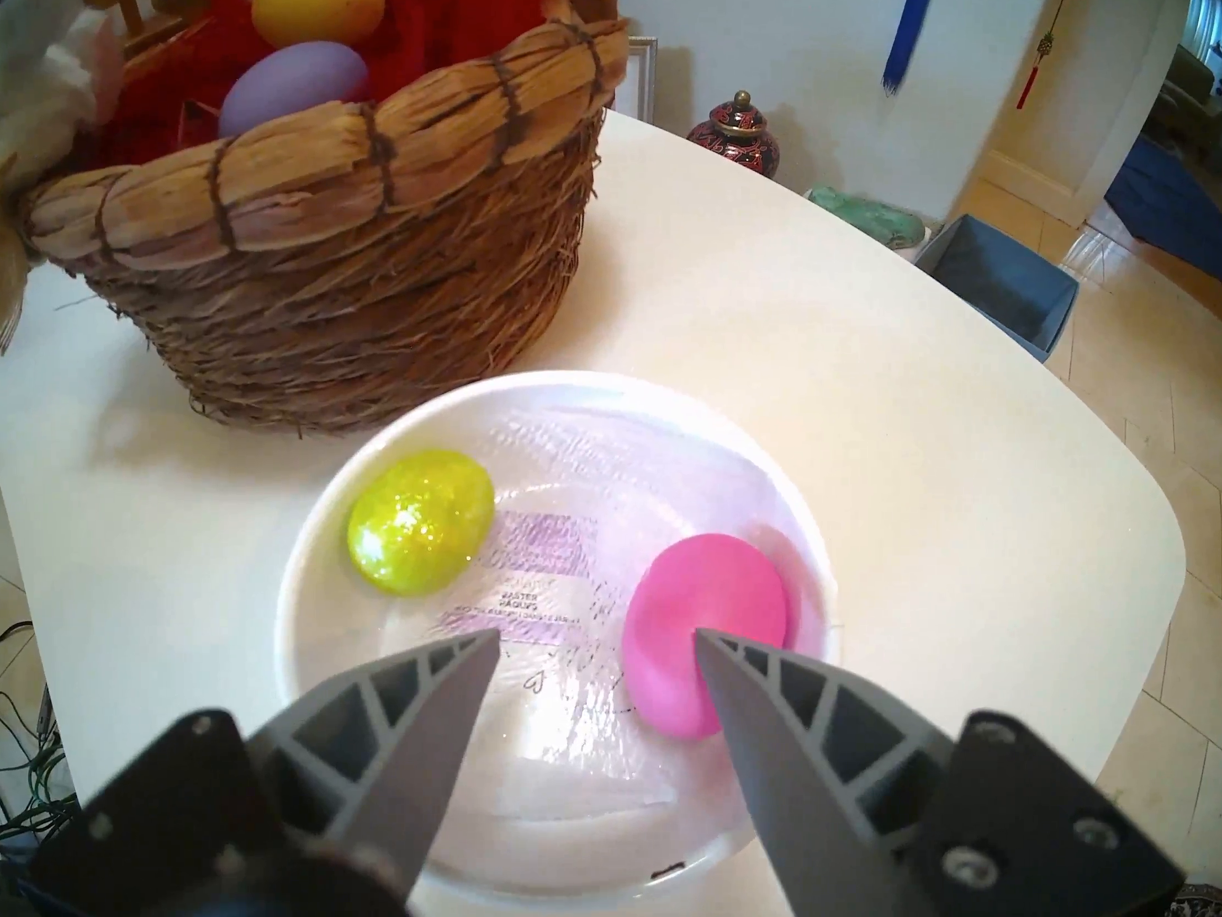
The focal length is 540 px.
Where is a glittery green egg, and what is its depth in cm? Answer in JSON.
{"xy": [421, 534], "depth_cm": 13.7}
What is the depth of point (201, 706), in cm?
15.9
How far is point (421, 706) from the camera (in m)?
0.08
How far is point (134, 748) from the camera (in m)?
0.15
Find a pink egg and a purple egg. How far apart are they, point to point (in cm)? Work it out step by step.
Pink egg: at (712, 598), depth ~ 13.0 cm
Purple egg: at (292, 85), depth ~ 13.9 cm
Gap across the image ~ 19.1 cm
Depth gap = 13.9 - 13.0 = 0.9 cm
Distance = sqrt(gap across the image**2 + depth gap**2) = sqrt(19.1**2 + 0.9**2) = 19.1 cm
